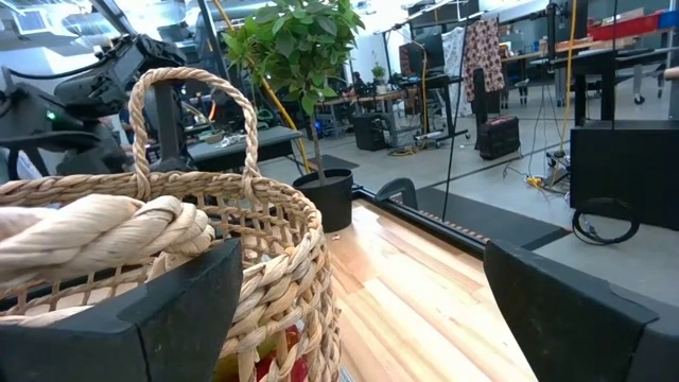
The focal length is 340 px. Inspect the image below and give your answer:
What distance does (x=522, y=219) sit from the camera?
262.2 cm

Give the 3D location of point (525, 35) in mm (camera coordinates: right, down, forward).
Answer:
(2598, -2175, 4709)

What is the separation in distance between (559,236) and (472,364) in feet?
7.97

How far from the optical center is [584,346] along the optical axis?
7.0cm

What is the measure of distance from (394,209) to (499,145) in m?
4.30

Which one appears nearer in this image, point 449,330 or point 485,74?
point 449,330

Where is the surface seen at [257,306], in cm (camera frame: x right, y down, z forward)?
(-3.6, 5.1, 15.5)

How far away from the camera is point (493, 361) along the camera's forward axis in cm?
29.7

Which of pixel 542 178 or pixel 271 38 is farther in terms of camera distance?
pixel 542 178

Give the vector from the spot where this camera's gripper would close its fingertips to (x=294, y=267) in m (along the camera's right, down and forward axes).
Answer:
(-0.032, 0.019, 0.064)

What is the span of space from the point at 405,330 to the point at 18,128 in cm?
49.7

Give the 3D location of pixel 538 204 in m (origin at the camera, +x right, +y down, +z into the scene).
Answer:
(1.669, 0.089, 2.843)

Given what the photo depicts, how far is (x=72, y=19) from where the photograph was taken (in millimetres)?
4427

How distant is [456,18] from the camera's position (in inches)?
192.32

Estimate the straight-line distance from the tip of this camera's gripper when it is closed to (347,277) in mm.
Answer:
383

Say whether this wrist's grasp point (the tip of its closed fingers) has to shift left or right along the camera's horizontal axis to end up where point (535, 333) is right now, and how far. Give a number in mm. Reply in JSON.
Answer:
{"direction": "right", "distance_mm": 39}

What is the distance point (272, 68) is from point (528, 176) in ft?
11.52

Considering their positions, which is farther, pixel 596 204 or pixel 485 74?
pixel 485 74

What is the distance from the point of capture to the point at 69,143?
0.43m

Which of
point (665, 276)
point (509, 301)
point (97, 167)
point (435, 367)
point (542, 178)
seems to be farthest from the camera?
point (542, 178)

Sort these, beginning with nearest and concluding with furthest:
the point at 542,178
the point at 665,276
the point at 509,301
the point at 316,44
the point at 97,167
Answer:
the point at 509,301 < the point at 97,167 < the point at 316,44 < the point at 665,276 < the point at 542,178

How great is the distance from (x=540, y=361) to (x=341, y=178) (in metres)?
0.61

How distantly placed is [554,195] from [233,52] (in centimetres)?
310.1

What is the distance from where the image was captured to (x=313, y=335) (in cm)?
18.5

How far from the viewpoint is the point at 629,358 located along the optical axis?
0.200 ft

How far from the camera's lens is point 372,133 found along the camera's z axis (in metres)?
5.82

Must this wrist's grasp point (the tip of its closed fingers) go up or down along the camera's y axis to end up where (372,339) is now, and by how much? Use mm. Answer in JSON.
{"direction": "down", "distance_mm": 130}
